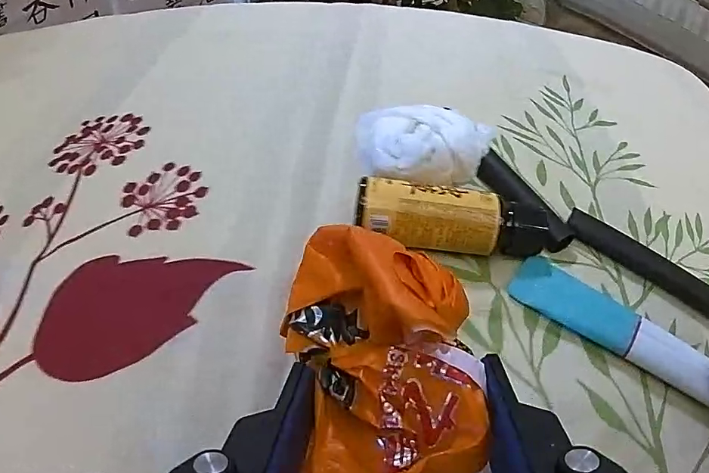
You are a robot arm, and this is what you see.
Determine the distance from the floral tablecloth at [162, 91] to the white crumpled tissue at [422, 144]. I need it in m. The segment joining the floral tablecloth at [162, 91] and the white crumpled tissue at [422, 144] has a length of 0.167 m.
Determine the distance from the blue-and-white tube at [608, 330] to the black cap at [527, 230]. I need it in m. The segment joining the blue-and-white tube at [608, 330] and the black cap at [527, 230] has a length of 0.047 m.
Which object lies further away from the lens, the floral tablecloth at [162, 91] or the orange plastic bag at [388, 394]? From the camera's viewpoint, the farther of the floral tablecloth at [162, 91] and the orange plastic bag at [388, 394] is the floral tablecloth.
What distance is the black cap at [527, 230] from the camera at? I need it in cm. The black cap at [527, 230] sits 16.4 cm from the camera.
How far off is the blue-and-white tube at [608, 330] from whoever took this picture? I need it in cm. The blue-and-white tube at [608, 330] appears at a camera distance of 14.9 cm.
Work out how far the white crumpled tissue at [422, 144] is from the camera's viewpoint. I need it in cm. The white crumpled tissue at [422, 144] lies at roughly 16.3 cm from the camera.
